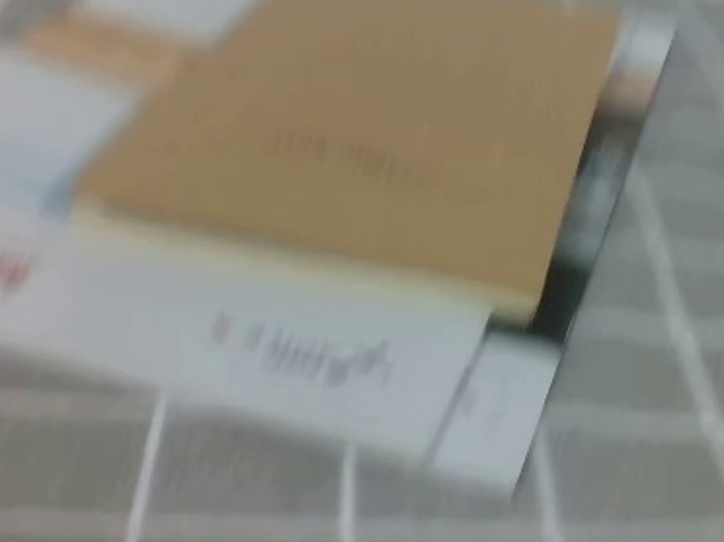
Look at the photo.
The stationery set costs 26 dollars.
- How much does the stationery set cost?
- The stationery set costs 26 dollars.
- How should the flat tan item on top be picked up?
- Grip it gently by its edges.
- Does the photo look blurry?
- Yes, the photo is blurry.
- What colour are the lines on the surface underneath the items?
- The lines are white.
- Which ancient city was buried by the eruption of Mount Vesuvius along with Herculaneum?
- Pompeii was buried by that eruption in AD 79.
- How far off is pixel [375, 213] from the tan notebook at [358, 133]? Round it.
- 5 centimetres
